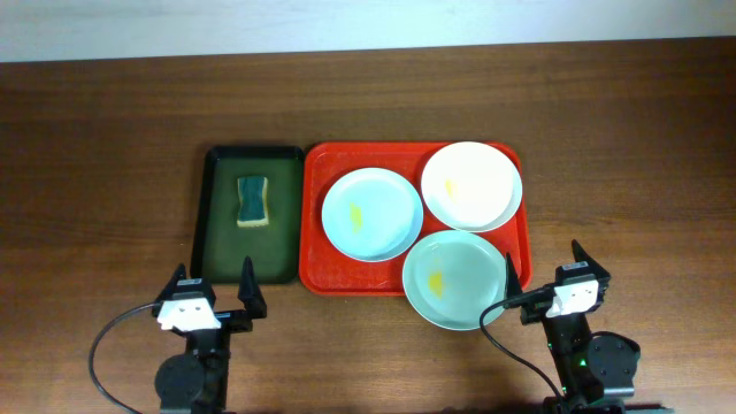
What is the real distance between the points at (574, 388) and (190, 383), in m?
0.47
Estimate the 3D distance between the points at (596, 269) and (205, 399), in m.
0.53
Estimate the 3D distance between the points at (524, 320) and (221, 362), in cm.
41.4
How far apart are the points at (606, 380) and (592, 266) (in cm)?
17.9
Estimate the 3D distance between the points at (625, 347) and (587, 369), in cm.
5.0
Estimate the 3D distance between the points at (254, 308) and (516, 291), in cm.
35.9
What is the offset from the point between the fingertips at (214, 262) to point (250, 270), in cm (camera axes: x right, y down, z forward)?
5.4, 1.1, -1.0
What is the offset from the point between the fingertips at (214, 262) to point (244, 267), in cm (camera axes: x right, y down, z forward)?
5.0, 0.4, -2.7
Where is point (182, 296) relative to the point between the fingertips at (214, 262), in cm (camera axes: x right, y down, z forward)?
-4.6, 4.8, -0.4
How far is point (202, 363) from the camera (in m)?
0.60
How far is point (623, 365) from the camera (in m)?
0.59
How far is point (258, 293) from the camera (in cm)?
75.5
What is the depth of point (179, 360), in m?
0.61
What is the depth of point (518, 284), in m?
0.72
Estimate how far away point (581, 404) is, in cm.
64.0
